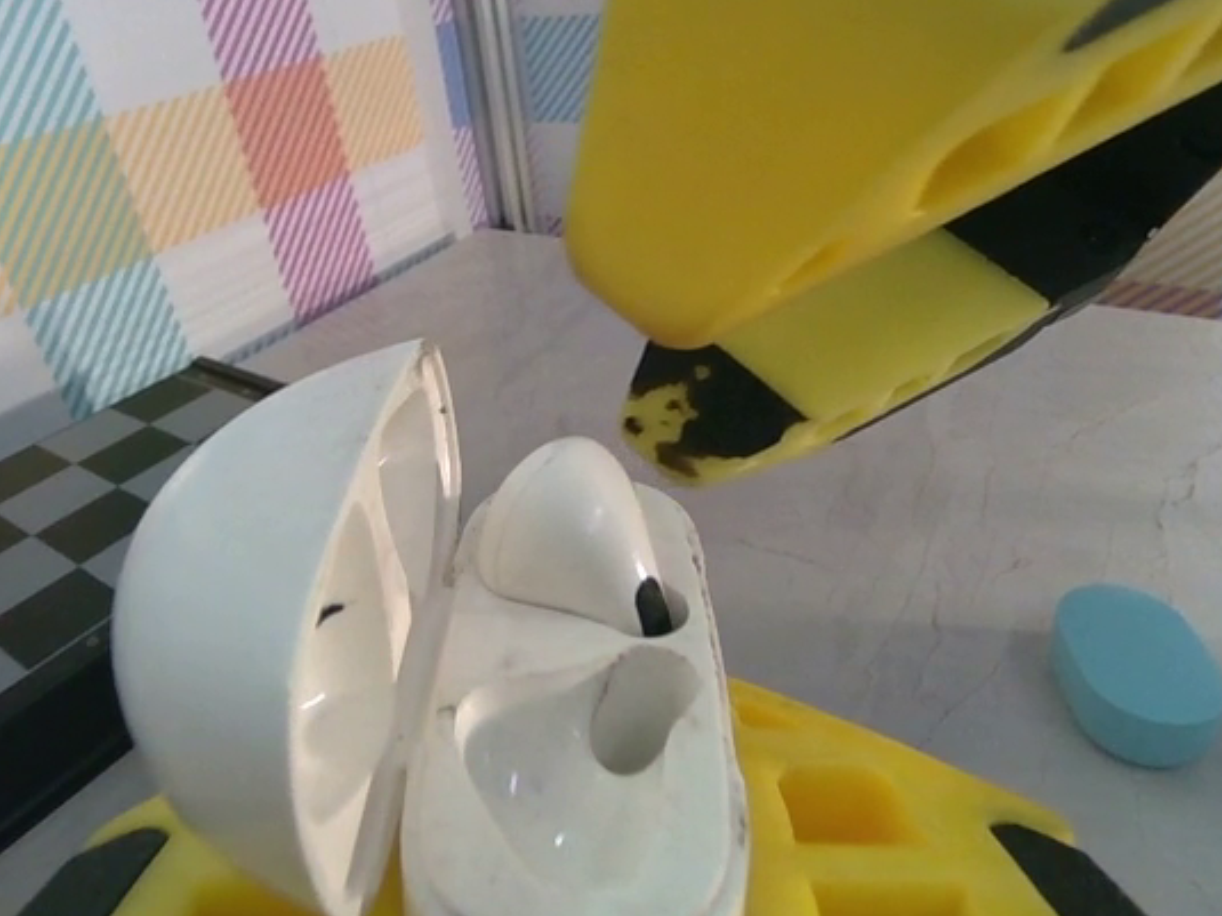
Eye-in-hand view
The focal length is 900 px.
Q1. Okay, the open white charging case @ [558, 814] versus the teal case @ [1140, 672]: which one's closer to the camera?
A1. open white charging case

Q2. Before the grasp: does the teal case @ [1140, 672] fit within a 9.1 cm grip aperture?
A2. yes

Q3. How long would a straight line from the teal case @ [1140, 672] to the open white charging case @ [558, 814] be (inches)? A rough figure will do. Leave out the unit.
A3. 11

